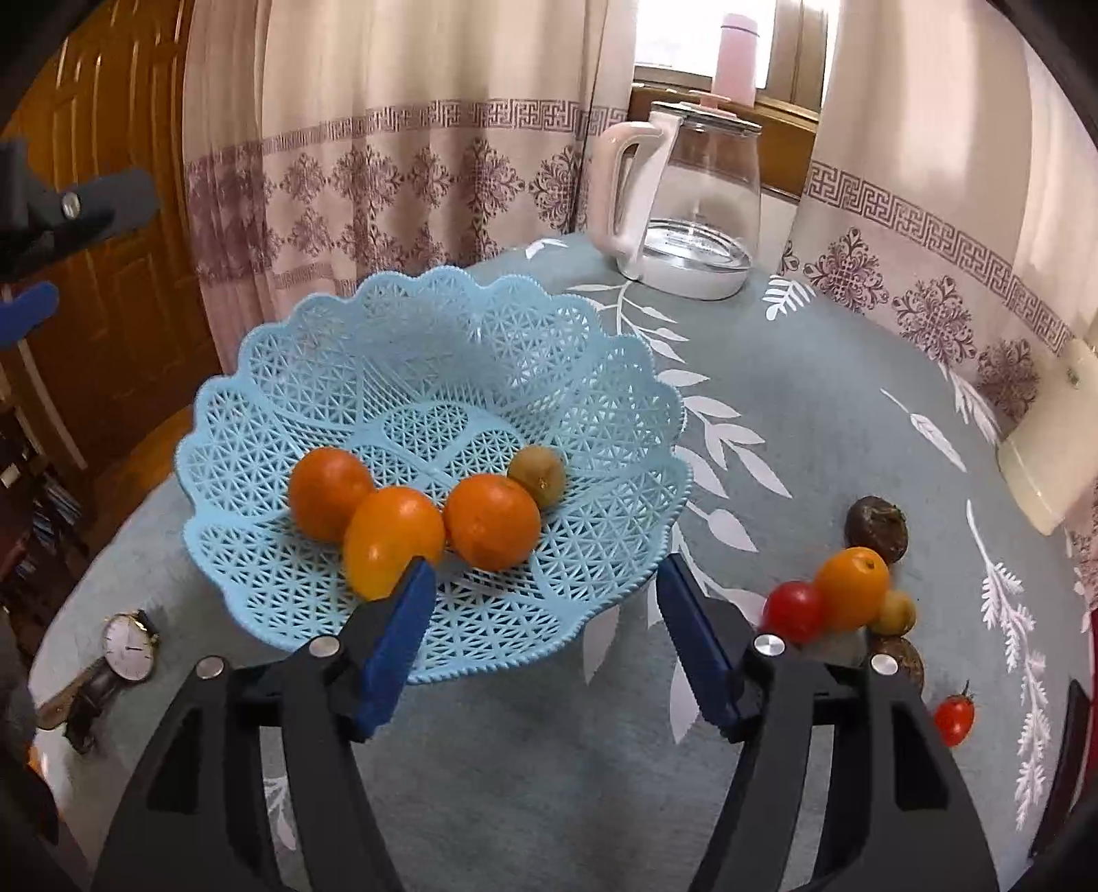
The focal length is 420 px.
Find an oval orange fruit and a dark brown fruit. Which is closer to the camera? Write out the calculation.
Oval orange fruit: pixel (493, 521), depth ≈ 15.1 cm
Dark brown fruit: pixel (875, 521), depth ≈ 17.2 cm
Comparison: 15.1 < 17.2
Closer: oval orange fruit
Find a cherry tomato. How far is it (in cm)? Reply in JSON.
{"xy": [795, 611], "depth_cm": 14.1}
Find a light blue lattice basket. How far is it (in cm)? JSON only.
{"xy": [436, 372], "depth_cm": 23.6}
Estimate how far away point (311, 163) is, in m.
0.762
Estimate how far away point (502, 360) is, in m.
0.236
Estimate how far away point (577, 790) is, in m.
0.110
